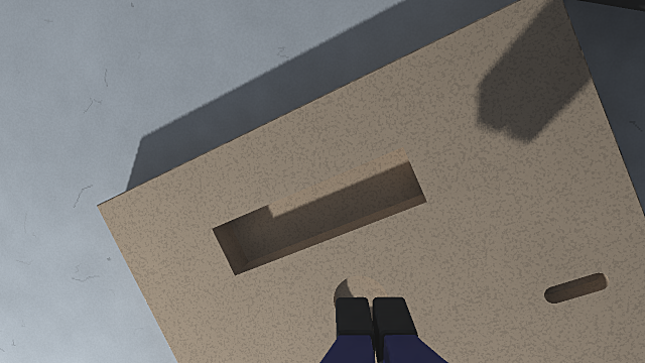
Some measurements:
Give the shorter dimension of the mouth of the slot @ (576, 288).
0.6 centimeters.

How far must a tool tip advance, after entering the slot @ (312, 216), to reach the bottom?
1.4 centimeters.

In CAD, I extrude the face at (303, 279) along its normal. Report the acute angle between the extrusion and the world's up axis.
0°.

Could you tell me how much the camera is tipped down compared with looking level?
73°.

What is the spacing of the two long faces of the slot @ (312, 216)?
2.0 centimeters.

